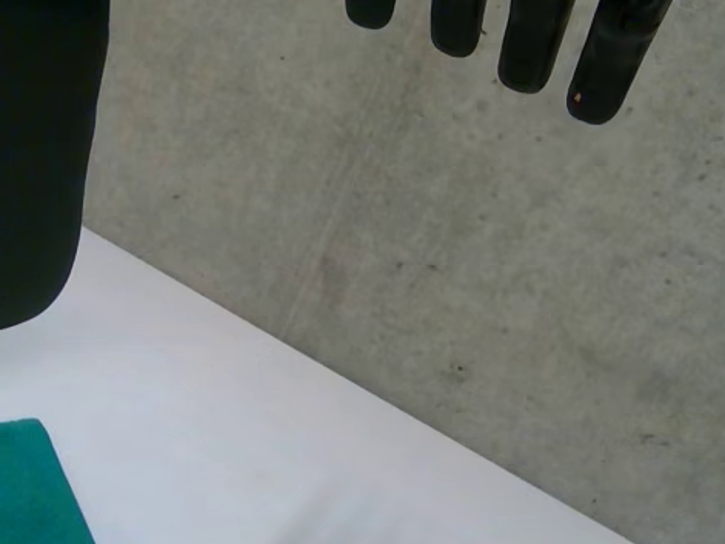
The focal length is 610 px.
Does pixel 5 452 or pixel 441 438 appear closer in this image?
pixel 5 452

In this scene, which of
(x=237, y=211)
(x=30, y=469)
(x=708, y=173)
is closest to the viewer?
(x=30, y=469)

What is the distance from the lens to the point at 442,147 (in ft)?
2.203

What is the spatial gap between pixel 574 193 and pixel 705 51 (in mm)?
181

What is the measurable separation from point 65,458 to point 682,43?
64.9 centimetres

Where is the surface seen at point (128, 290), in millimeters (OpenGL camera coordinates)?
(-276, -22, -711)

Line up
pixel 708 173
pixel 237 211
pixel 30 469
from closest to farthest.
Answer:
pixel 30 469
pixel 708 173
pixel 237 211

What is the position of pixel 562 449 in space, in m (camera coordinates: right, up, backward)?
(0.216, -0.191, -0.671)

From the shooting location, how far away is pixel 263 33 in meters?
0.722

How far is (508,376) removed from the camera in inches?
26.76

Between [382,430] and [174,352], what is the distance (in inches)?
9.09

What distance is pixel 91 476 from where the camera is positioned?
41.2cm

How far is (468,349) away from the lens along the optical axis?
69.0 cm

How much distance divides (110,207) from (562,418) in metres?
0.634

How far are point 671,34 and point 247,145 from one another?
1.583ft

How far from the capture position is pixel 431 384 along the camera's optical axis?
0.708 m

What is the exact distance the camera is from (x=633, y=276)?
2.057 ft

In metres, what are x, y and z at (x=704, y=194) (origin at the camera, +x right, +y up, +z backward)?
(0.336, 0.076, -0.597)

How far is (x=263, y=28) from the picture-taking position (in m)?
0.721

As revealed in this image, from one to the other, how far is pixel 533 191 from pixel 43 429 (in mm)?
502

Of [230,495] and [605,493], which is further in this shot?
[605,493]

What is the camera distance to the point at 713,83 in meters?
0.582

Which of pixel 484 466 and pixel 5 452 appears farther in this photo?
pixel 484 466
